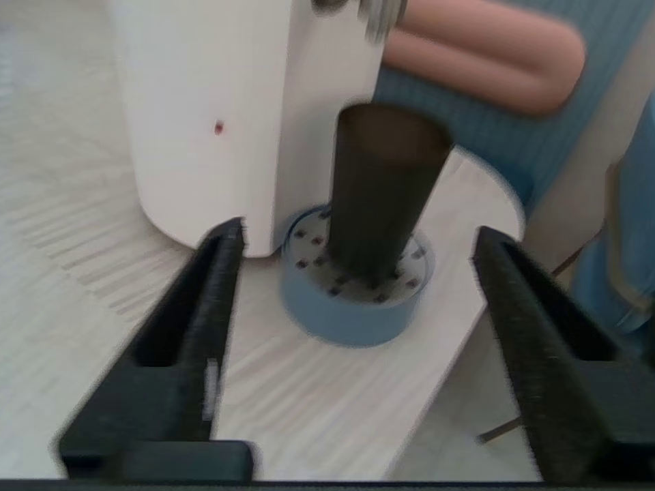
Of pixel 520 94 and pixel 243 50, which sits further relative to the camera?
pixel 520 94

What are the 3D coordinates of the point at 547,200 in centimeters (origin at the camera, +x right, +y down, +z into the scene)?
(62.1, -12.8, 127.6)

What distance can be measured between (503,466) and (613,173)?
0.725m

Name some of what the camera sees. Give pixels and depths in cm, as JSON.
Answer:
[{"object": "cup", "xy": [383, 189], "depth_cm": 27.9}]

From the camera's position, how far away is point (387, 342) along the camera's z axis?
1.163 feet

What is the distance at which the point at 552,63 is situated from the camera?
1.029 meters

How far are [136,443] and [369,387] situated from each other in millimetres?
277

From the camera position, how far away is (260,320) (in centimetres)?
35.4

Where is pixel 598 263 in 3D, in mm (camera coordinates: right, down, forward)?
(579, 39, 963)

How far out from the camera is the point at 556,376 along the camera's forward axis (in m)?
0.081

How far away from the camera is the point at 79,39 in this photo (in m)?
0.711

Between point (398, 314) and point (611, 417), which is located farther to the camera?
point (398, 314)

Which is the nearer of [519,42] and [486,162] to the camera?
[519,42]

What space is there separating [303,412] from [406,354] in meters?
0.095

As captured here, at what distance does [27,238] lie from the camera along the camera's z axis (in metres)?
0.383

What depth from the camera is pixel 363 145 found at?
268mm

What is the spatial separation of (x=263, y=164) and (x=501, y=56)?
3.141 ft

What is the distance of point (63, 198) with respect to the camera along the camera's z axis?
42.8 centimetres
